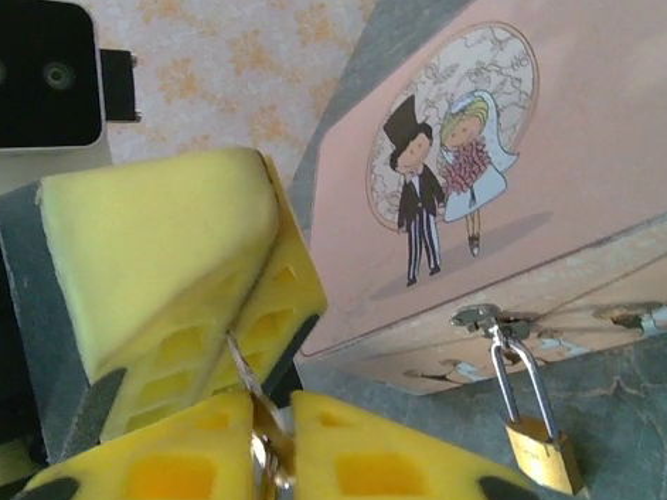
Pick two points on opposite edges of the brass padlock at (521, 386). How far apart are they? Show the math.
True size ≈ 7.4 cm
Edges: (503, 330), (556, 489)
Size in pixels = √((556 − 503)² + (489 − 330)²) = 168 px
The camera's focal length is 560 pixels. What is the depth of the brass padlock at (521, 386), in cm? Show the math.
Depth = focal length × true size / size in pixels = 560 × 7.4 / 168 = 24.7 cm
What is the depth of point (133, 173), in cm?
8.7
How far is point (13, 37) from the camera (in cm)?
14.8
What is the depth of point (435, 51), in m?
0.321
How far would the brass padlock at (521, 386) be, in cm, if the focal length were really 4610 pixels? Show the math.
Depth = focal length × true size / size in pixels = 4610 × 7.4 / 168 = 203.1 cm
